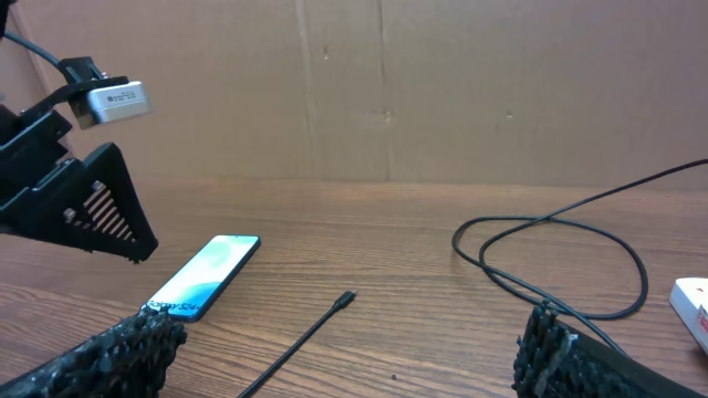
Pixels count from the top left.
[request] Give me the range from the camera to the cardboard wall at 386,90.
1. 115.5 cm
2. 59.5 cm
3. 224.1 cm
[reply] 2. 59.5 cm
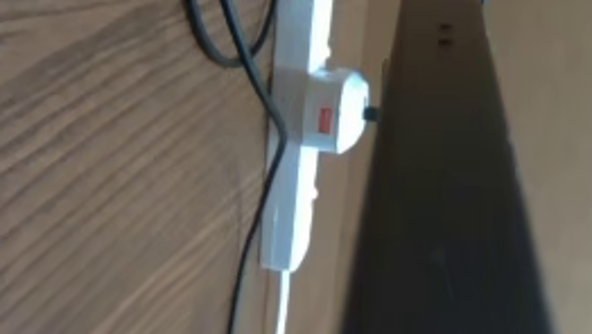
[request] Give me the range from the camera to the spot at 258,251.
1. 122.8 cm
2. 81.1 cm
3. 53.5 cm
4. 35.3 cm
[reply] 3. 53.5 cm
